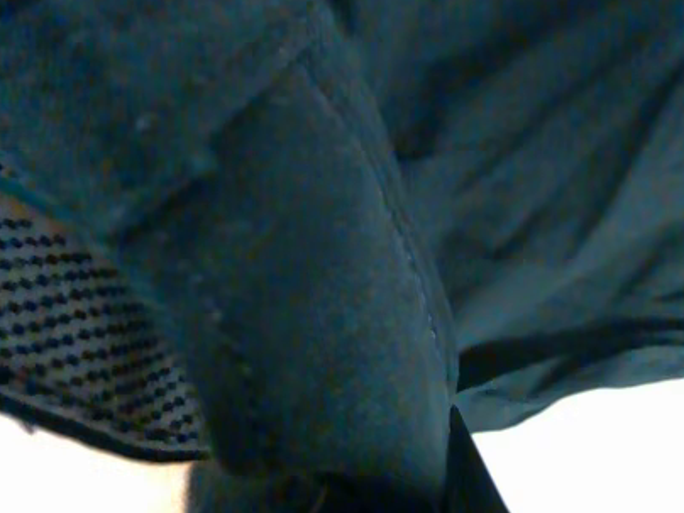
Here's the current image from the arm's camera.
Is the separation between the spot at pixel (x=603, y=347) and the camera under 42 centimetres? yes
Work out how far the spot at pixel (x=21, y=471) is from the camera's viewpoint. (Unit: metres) Looks like 0.286 metres.
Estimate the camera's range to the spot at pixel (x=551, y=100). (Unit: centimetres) The spot at pixel (x=551, y=100) sits about 27.3 centimetres away.
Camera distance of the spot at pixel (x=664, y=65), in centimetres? Around 27.5 centimetres.
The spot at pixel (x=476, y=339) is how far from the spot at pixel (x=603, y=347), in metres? Just about 0.081 metres.
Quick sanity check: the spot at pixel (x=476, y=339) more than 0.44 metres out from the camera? no
